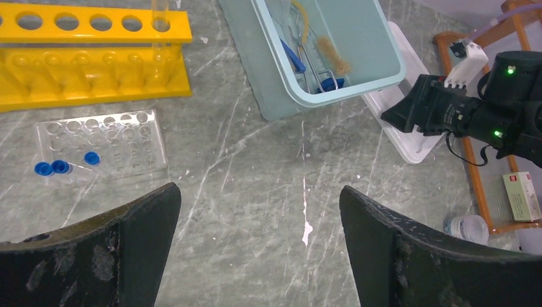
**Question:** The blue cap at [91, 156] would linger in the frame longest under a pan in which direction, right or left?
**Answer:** Left

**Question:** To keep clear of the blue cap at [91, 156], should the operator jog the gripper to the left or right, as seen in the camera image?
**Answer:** Right

